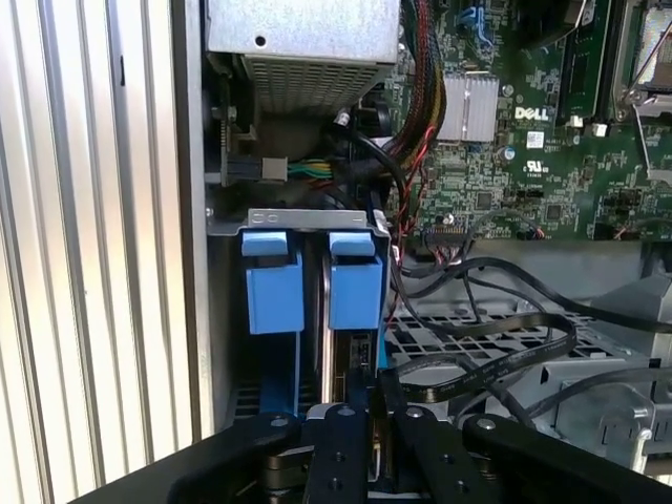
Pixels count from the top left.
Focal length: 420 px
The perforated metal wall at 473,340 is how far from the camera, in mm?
277
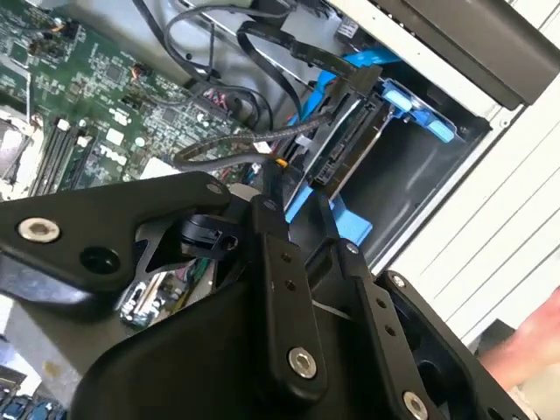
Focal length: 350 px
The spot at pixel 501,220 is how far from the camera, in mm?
383
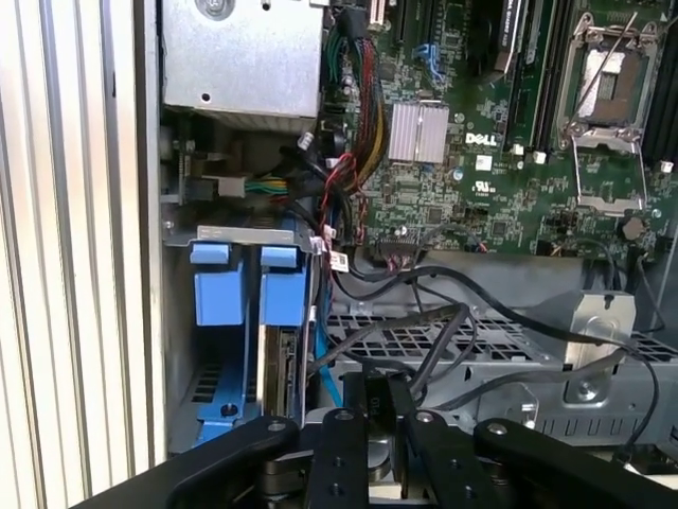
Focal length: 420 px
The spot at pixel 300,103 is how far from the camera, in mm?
175
